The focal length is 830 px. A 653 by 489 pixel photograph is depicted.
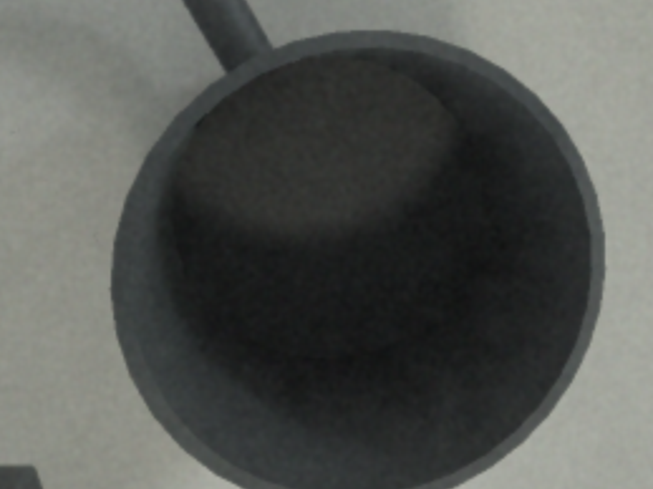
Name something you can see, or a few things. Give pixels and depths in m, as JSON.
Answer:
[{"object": "mug", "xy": [349, 255], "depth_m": 0.235}]

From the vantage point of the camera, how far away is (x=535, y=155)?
171mm

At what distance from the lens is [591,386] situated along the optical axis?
0.834 feet

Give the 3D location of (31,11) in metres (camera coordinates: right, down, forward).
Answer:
(-0.070, -0.058, 0.220)

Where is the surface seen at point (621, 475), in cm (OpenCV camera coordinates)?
(9.6, 7.6, 26.1)

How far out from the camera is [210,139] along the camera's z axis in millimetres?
226

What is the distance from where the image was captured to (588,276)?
6.23 inches

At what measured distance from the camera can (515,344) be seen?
0.609 feet

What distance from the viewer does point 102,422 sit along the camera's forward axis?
0.242 m

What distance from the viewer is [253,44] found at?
15.4cm

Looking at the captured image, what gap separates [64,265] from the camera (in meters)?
0.233
